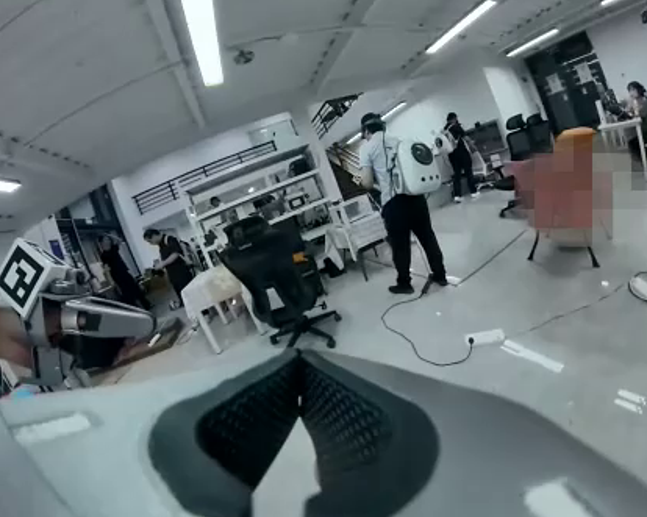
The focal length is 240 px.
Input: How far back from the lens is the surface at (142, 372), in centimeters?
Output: 226.3 cm, roughly.
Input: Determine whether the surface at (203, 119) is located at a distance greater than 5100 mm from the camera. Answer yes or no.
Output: No.
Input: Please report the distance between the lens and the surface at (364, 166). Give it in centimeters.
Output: Somewhere near 185.6 cm.
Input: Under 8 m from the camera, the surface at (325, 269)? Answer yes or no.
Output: Yes.
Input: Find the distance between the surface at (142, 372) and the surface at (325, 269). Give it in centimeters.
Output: Roughly 276.2 cm in a straight line.
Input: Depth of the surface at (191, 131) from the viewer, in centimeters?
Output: Maybe 300.0 cm.
